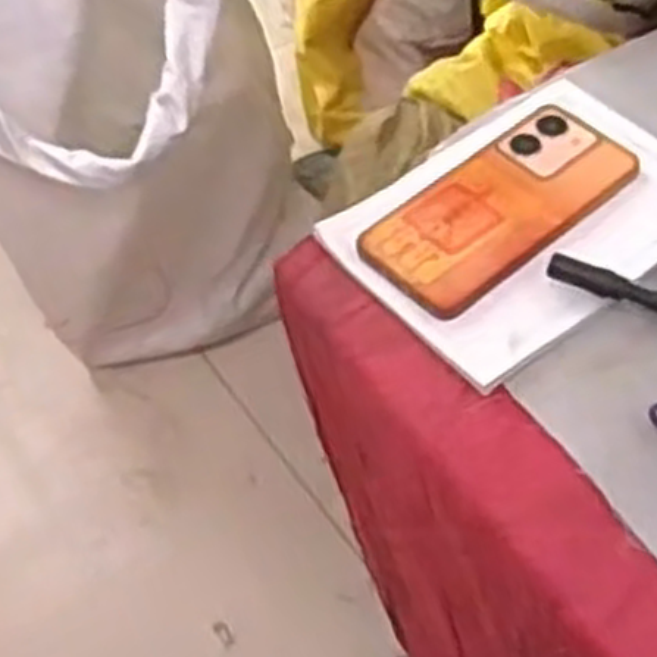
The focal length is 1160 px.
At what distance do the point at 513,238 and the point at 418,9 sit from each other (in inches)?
25.92

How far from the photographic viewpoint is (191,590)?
1.024 metres

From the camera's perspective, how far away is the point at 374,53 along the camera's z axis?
50.29 inches

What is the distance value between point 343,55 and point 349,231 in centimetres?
64.8

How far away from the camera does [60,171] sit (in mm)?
913

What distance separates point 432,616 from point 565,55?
47.4 centimetres

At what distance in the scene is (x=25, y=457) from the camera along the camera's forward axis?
3.706 ft

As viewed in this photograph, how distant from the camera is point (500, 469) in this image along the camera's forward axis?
1.875 ft

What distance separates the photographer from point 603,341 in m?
0.613

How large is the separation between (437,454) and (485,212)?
6.00 inches

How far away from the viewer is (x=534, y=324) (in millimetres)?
618

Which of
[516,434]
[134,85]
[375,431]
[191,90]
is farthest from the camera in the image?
[134,85]

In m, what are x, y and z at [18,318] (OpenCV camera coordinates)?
(-0.317, -0.010, 1.227)

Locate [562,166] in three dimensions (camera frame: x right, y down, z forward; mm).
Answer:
(137, -95, 676)

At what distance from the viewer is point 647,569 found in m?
0.530

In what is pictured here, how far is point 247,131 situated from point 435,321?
0.496 metres

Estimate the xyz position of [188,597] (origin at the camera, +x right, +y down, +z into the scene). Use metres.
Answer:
(-0.121, 0.235, 1.020)

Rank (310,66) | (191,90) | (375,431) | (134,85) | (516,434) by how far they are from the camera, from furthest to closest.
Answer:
(310,66)
(134,85)
(191,90)
(375,431)
(516,434)

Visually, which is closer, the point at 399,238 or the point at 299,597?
the point at 399,238

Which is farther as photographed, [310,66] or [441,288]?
[310,66]

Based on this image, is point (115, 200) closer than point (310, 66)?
Yes

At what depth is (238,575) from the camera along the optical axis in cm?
102.5

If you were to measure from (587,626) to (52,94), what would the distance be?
2.339ft
